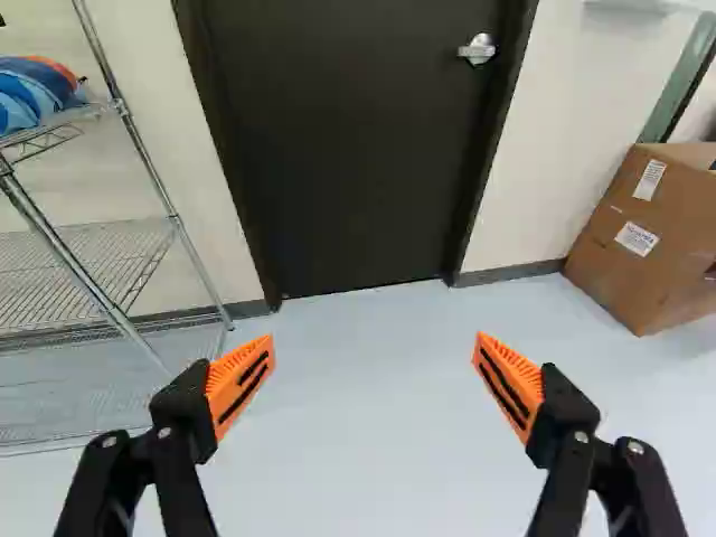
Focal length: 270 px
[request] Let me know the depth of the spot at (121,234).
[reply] Approximately 1000 mm.
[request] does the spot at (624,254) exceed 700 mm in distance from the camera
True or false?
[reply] True.
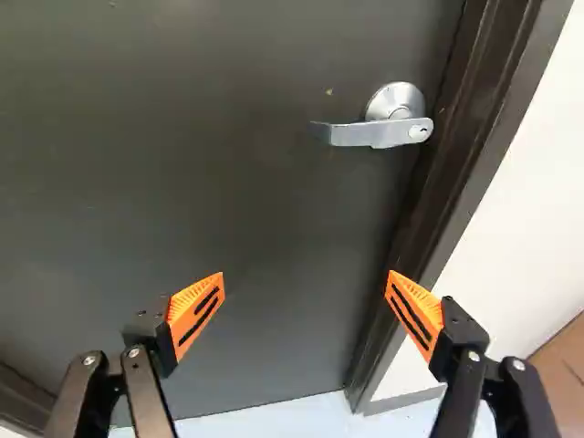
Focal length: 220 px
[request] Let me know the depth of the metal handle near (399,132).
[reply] Approximately 248 mm.
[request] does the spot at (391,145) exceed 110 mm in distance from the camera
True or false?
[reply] True.
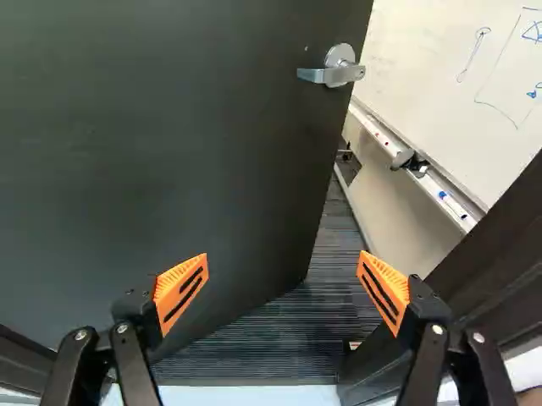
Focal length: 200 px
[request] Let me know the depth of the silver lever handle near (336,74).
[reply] Approximately 410 mm.
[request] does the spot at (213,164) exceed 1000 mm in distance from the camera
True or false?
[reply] False.
